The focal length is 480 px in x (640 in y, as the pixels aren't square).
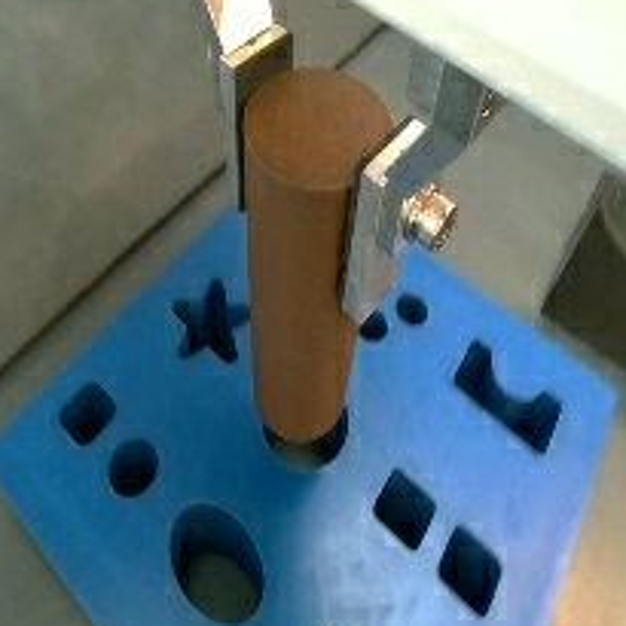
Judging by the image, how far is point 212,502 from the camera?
0.676 feet

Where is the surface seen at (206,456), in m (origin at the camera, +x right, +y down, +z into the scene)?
(-0.049, 0.050, 0.216)

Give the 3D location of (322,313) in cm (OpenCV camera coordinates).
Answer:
(0.3, 0.0, 14.8)

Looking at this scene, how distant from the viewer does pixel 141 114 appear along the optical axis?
1.130 ft

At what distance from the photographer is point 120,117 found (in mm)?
333

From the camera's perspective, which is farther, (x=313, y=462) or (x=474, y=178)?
(x=474, y=178)

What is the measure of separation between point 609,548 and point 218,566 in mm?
212

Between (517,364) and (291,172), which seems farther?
(517,364)

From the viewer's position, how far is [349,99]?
5.35 inches

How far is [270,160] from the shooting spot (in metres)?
0.122

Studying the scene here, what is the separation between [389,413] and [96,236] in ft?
0.718

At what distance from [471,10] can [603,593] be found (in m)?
0.266

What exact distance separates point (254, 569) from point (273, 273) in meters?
0.122

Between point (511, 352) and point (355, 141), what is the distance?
0.175m

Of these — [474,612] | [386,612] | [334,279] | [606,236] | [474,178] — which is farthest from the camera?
[474,178]

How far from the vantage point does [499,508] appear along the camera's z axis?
220mm

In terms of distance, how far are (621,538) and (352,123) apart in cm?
25.2

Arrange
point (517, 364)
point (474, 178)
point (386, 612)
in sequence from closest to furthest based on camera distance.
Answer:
point (386, 612)
point (517, 364)
point (474, 178)

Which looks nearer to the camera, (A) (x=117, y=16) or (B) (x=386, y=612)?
(B) (x=386, y=612)

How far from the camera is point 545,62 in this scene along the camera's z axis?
6.8 cm

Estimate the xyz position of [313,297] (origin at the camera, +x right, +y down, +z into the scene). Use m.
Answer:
(0.000, -0.003, 0.143)

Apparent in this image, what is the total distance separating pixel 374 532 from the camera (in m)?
0.208

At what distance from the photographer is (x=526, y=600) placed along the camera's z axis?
201 millimetres
